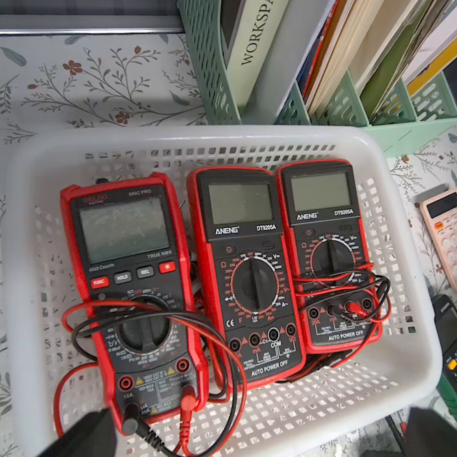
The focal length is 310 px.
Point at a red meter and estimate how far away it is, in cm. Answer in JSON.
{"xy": [317, 184], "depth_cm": 32.7}
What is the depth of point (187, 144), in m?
0.279
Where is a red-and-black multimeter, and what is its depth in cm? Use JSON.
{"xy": [233, 197], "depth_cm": 28.5}
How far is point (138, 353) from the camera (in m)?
0.224
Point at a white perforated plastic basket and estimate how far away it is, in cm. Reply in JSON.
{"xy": [298, 414], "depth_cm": 27.4}
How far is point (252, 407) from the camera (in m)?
0.295
